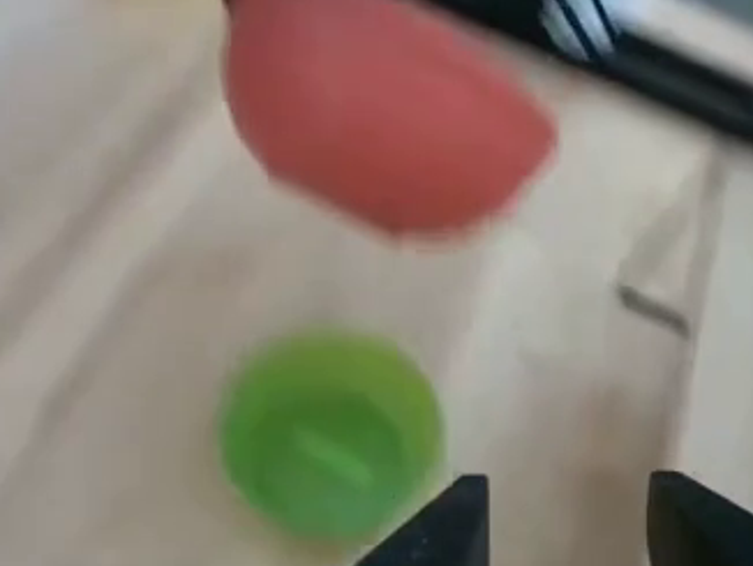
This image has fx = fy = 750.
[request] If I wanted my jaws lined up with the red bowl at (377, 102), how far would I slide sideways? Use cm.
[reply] From here, 5.1cm left.
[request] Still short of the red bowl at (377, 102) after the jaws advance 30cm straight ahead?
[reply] No
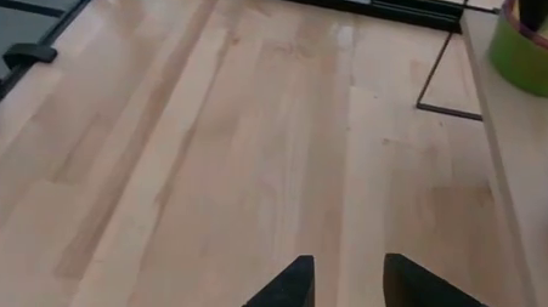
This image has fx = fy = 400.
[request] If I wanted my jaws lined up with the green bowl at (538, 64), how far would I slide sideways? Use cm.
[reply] From here, 19.2cm right.
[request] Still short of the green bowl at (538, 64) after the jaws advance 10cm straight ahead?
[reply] Yes
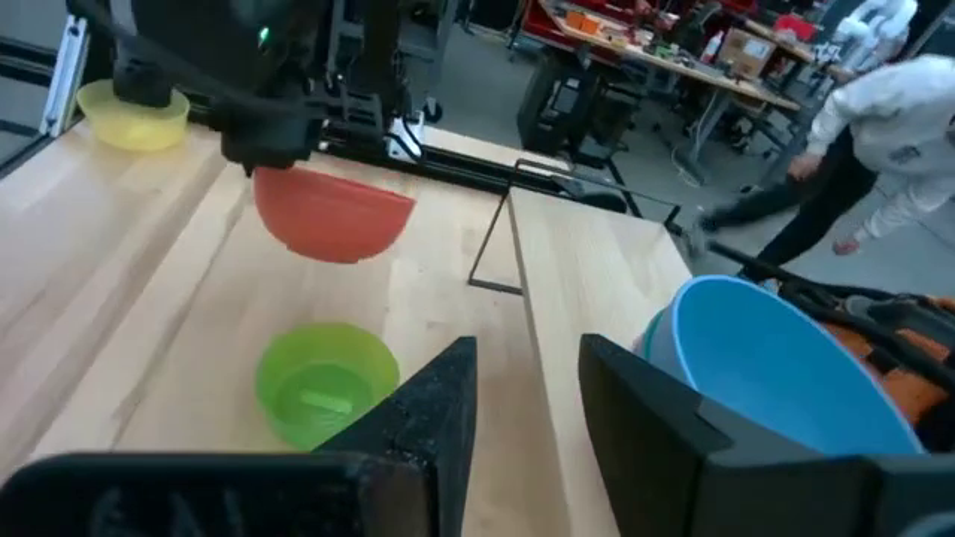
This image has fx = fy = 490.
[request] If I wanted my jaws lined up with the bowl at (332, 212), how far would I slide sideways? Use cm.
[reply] From here, 12.7cm left.
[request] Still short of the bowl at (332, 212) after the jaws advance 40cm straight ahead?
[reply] No
